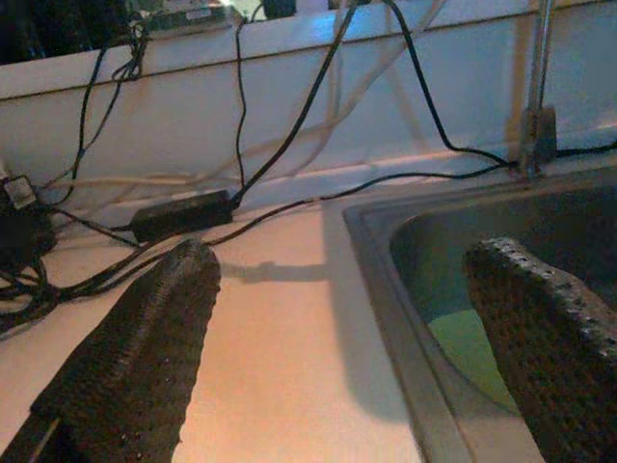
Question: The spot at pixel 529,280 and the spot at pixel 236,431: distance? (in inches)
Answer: About 8 inches.

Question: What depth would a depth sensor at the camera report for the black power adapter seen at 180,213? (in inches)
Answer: About 20 inches.

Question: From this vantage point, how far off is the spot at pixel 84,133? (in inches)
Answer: About 20 inches.

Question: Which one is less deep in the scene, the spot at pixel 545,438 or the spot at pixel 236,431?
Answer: The spot at pixel 545,438.

